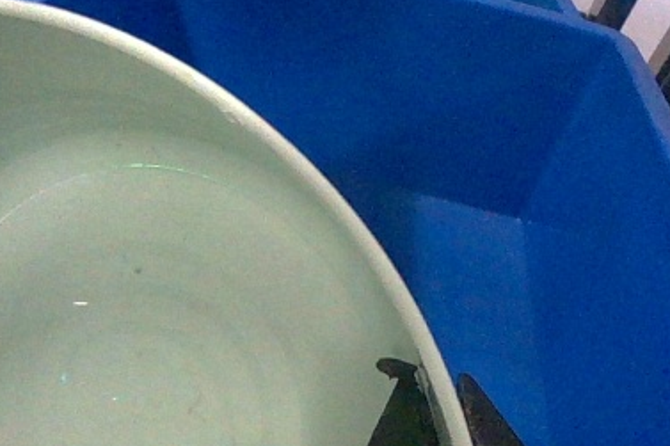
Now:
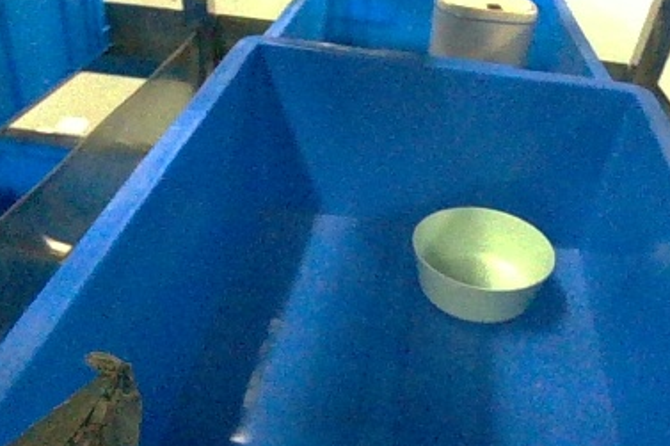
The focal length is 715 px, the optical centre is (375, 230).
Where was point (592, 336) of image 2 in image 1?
[529, 323]
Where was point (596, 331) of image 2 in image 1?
[534, 317]
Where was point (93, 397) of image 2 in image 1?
on the gripper
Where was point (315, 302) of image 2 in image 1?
hidden
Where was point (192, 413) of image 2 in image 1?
hidden
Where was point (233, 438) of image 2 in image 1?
hidden
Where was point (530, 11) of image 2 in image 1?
out of view
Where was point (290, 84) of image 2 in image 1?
out of view
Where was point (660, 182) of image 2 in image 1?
[639, 147]
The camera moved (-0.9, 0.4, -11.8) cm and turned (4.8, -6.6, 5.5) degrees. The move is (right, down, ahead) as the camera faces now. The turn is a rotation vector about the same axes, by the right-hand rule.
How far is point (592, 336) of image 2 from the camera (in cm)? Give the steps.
In image 1: (529, 323)
Lens distortion: small
With the camera's turn undone = (529, 323) rotated by (-4.8, 6.6, -5.5) degrees = (632, 369)
Disparity in x = 632 - 592 = 40 px
Pixels from centre = 632 - 375 = 257 px
Depth = (focal length * move right - pixels from centre * move ahead) / disparity = (715 * (-0.9) - 257 * (-11.8)) / 40 = (-643.5 - (-3032.6)) / 40 = 2389.1 / 40 = 59.7 cm
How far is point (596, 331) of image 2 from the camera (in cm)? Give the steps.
In image 1: (534, 317)
Lens distortion: small
With the camera's turn undone = (534, 317) rotated by (-4.8, 6.6, -5.5) degrees = (637, 362)
Disparity in x = 637 - 596 = 41 px
Pixels from centre = 637 - 375 = 262 px
Depth = (focal length * move right - pixels from centre * move ahead) / disparity = (715 * (-0.9) - 262 * (-11.8)) / 41 = (-643.5 - (-3091.6)) / 41 = 2448.1 / 41 = 59.7 cm
